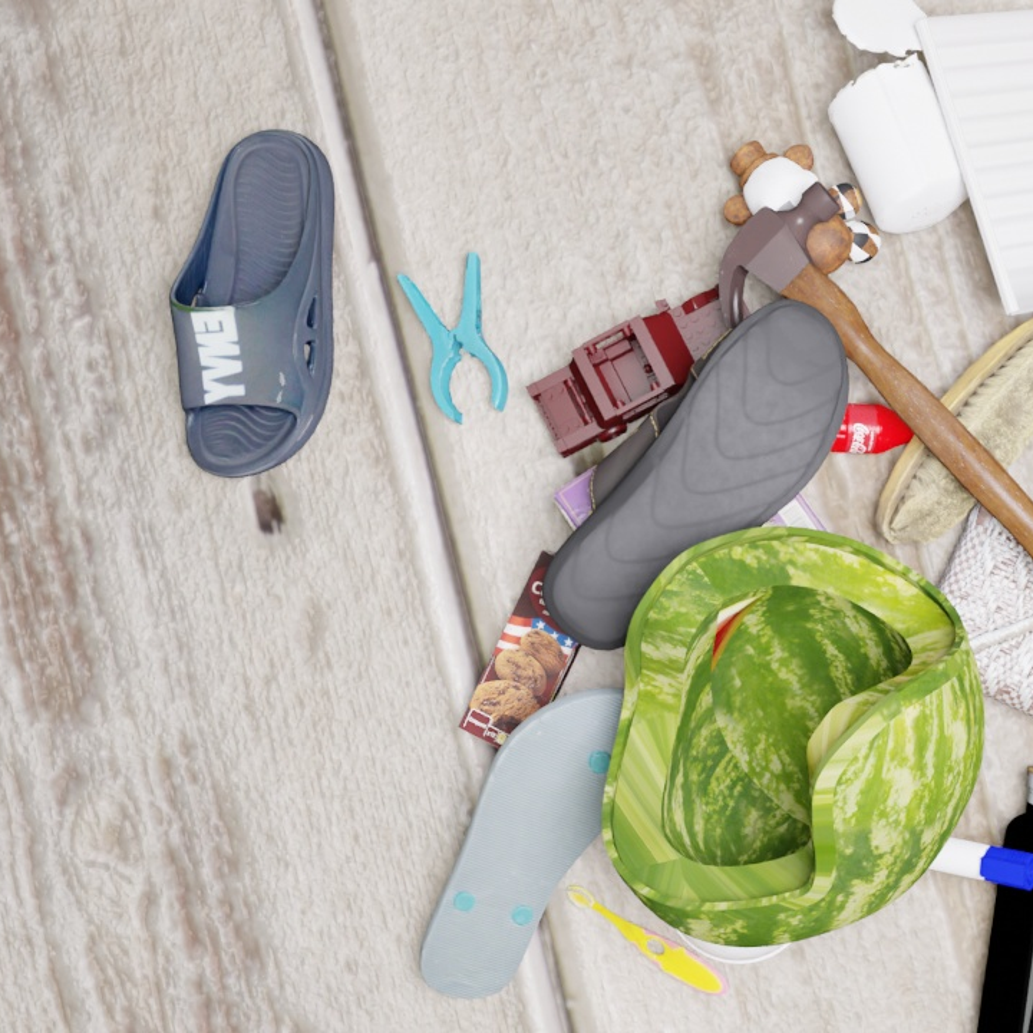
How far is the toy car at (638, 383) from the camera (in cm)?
94.0
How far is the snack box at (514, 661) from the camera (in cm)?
95.5
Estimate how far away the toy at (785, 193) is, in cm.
93.6
